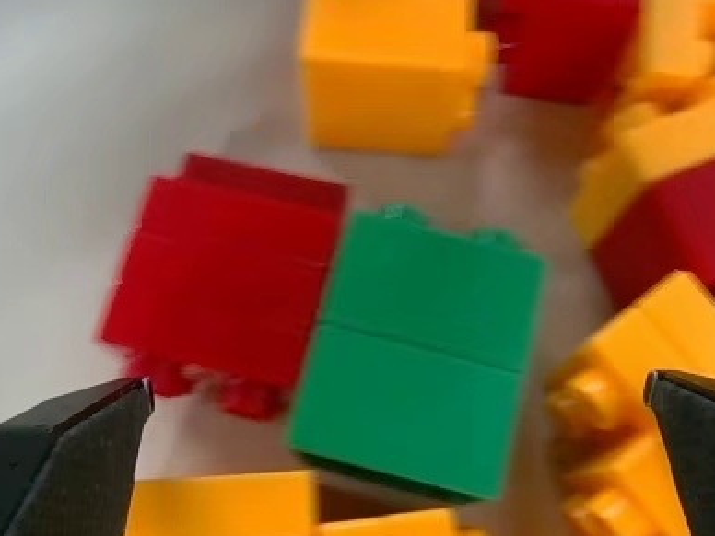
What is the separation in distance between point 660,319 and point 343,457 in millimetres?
53

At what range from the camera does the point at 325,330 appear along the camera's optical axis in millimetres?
111

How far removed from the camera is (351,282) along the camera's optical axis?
0.114 m

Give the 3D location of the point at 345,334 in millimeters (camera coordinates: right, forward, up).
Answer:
(-2, 111, -10)

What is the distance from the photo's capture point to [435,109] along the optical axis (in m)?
0.140

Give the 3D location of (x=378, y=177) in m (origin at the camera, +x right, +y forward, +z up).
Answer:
(0.004, 0.151, 0.018)

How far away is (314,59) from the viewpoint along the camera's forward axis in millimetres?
132

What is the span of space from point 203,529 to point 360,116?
8.3 centimetres

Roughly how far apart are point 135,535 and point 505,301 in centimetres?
6.4

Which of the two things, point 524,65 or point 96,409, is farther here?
point 524,65

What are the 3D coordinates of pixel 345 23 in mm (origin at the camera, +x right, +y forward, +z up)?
(-2, 134, 43)

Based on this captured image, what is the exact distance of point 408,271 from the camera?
11.4cm

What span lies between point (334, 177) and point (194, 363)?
0.182 feet

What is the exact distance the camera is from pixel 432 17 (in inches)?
5.29

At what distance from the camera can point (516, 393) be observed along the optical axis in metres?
0.107

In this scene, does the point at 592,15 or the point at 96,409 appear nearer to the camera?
the point at 96,409

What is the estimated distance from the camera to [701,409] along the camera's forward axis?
8.8 cm

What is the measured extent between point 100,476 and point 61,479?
1.1 centimetres

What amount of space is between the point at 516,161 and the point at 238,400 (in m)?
0.076

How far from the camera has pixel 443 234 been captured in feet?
0.381

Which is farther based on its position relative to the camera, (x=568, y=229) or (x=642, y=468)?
(x=568, y=229)
